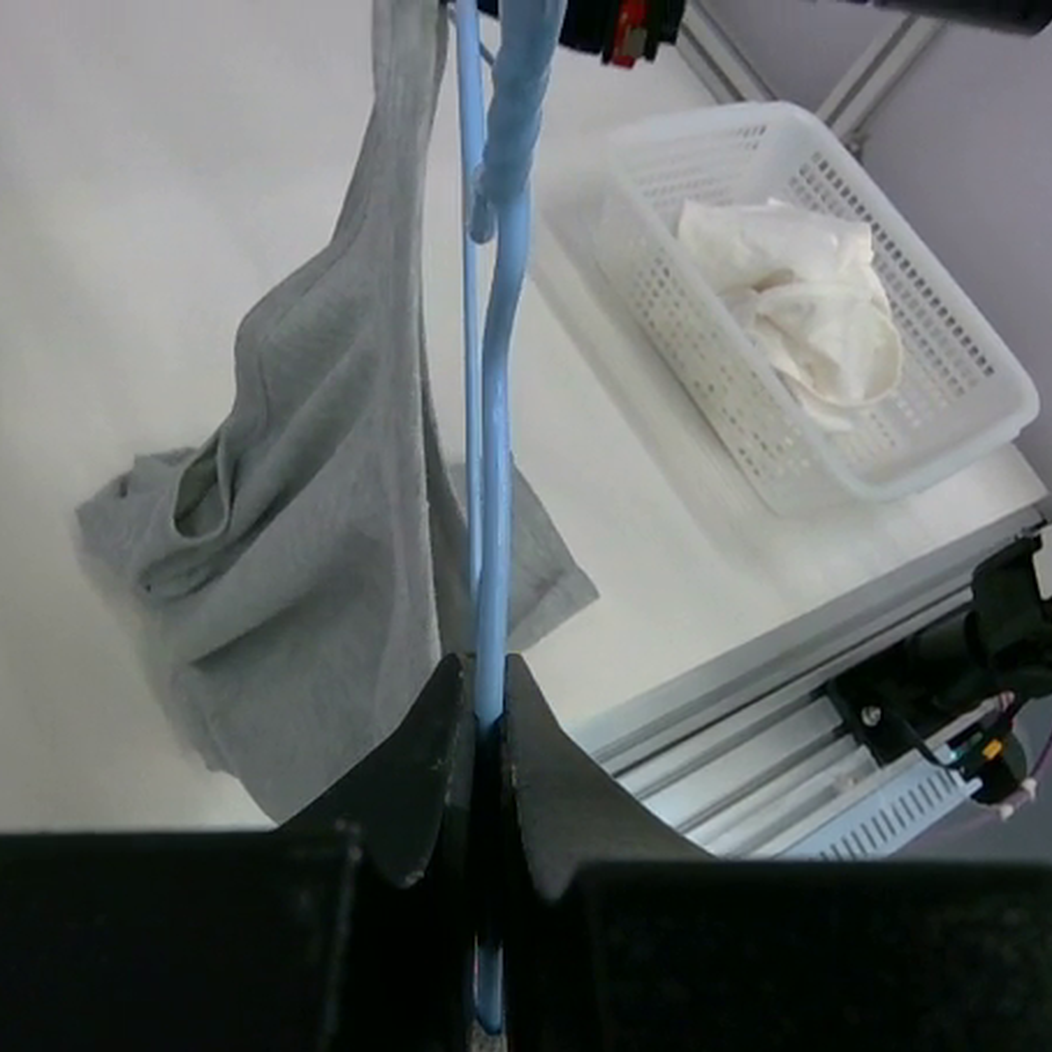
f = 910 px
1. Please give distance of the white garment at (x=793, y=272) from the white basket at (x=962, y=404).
228 mm
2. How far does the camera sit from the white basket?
758 mm
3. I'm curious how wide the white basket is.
350 mm
